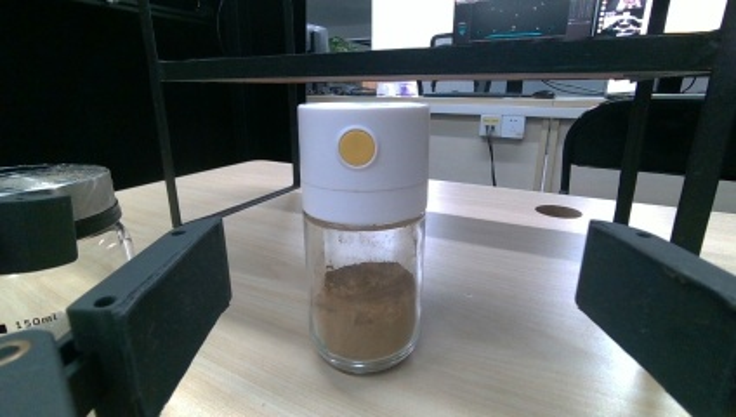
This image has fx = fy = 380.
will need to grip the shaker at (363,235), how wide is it 57 mm
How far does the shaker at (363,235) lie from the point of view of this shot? 166 mm
